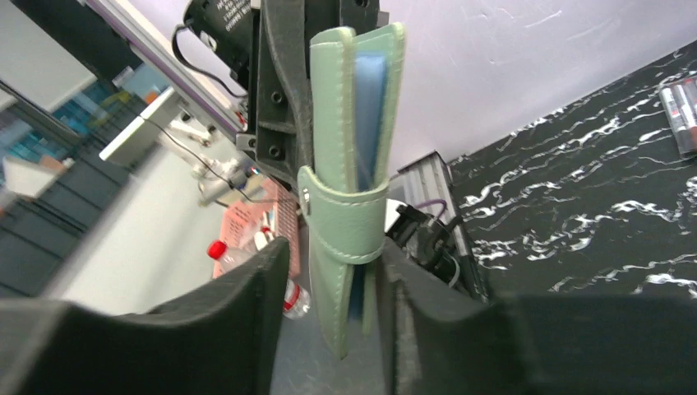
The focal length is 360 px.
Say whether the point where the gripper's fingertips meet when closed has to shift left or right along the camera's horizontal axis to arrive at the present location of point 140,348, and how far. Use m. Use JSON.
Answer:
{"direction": "left", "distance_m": 0.020}

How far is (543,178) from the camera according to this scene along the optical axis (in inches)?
22.09

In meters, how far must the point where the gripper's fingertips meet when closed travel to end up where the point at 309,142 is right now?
0.043

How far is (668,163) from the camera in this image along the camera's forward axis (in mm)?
457

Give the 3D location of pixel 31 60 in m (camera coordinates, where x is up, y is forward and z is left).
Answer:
(0.931, 2.338, 2.104)

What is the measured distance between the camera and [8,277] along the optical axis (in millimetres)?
1669

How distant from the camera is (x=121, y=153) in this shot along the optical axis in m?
0.833

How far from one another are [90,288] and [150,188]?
2.548ft

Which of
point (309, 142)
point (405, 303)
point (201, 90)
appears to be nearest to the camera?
point (405, 303)

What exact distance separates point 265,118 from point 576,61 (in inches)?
25.77

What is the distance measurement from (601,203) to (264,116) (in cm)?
48.2

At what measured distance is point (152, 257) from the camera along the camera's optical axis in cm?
220.8

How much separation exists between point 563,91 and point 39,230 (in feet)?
7.770

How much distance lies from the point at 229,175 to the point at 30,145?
174.7 cm

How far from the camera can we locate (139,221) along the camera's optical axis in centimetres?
226.3

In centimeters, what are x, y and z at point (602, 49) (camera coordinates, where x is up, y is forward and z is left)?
(26.3, 61.2, -43.9)

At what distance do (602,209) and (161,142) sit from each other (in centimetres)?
123.3

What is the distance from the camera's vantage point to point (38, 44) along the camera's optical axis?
2416 millimetres

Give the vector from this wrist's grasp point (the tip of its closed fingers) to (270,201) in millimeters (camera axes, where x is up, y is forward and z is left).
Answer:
(18, 796, 202)

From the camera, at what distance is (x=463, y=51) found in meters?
0.621

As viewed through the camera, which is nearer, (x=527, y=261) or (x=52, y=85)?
(x=527, y=261)

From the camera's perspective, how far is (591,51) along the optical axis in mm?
614

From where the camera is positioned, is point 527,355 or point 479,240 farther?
point 479,240

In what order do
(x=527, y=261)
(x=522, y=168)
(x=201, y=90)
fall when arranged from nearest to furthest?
(x=527, y=261) < (x=522, y=168) < (x=201, y=90)

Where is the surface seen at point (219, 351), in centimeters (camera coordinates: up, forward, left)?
(-2.9, 6.9, 2.5)

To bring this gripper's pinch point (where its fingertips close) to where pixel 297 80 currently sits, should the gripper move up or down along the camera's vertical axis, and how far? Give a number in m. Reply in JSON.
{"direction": "up", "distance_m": 0.074}

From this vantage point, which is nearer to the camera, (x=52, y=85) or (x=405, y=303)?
(x=405, y=303)
